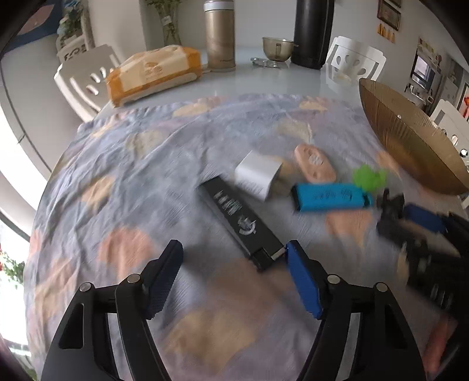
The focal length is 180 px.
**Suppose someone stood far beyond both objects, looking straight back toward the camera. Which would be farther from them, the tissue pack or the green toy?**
The green toy.

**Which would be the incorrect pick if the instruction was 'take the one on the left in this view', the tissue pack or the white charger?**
The white charger.

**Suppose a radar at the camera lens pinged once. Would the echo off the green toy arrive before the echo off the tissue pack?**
Yes.

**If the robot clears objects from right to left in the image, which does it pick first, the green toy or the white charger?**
The green toy.

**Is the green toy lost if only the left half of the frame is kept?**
Yes.

